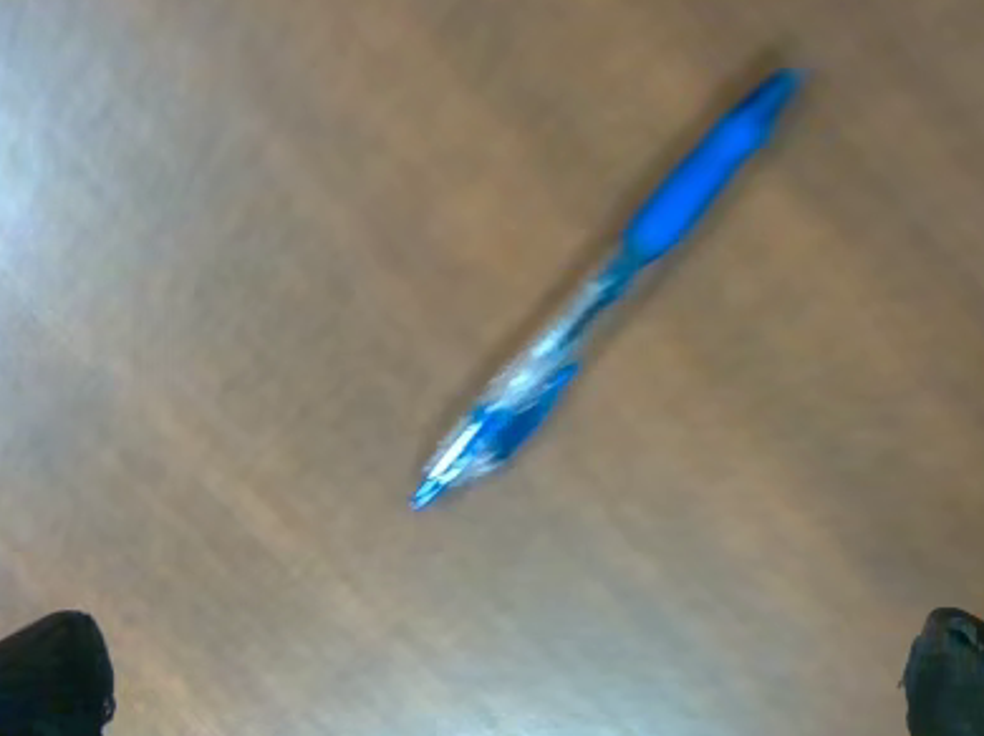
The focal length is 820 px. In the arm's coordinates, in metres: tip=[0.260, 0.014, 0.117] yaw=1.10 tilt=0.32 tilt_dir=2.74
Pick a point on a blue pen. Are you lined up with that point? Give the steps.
Blue pen: at (521, 396)
Going straight down, the gripper lands at: (525, 425)
Offset right in the image ~ -0.001 m
Offset up in the image ~ 0.008 m
Image right, in the arm's axes = (cos(yaw), sin(yaw)) = (cos(1.10), sin(1.10)) = (0.454, 0.891)
Image up, in the arm's axes = (-sin(yaw), cos(yaw)) = (-0.891, 0.454)
Move = offset right * image right + offset up * image up = -0.001 * (0.454, 0.891) + 0.008 * (-0.891, 0.454) = (-0.008, 0.003) m
Goal = tip + move = (0.260, 0.014) + (-0.008, 0.003) = (0.252, 0.017) m
Distance to move = sqrt((-0.008)**2 + 0.003**2) = 0.009 m
Lined up (within 0.02 m)? 0.009 < 0.02, so yes
